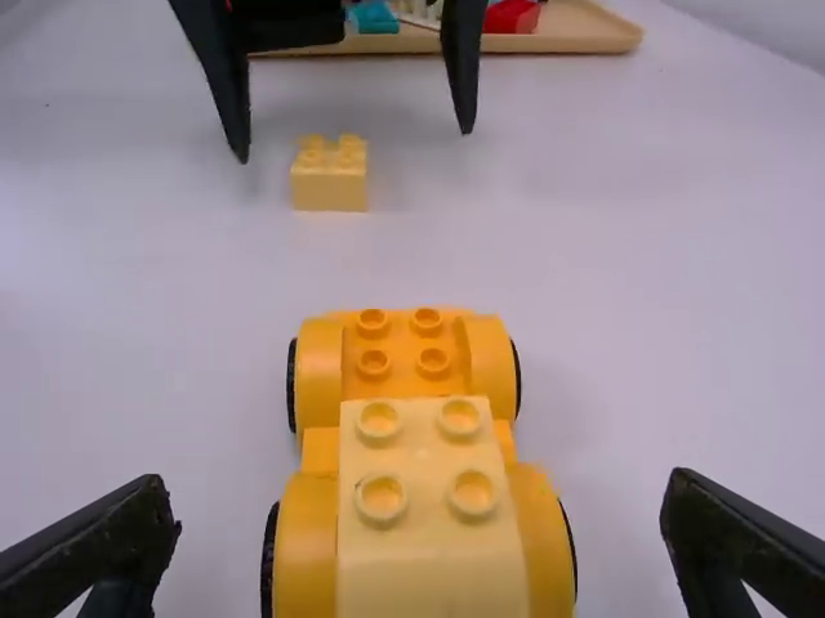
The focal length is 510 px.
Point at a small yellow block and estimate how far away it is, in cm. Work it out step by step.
Position in the image: (328, 173)
Edges: (290, 172), (366, 172)
Size in pixels = 366 - 290 = 76 px
Actual size ≈ 3.3 cm
Depth = focal length * actual size / size in pixels = 510 * 3.3 / 76 = 22.1 cm
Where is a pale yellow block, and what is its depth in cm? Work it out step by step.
Position in the image: (428, 524)
Edges: (339, 507), (513, 507)
Size in pixels = 513 - 339 = 174 px
Actual size ≈ 3.1 cm
Depth = focal length * actual size / size in pixels = 510 * 3.1 / 174 = 9.1 cm
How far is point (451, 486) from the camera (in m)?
0.09
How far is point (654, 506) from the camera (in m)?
0.14
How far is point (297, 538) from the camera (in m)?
0.09
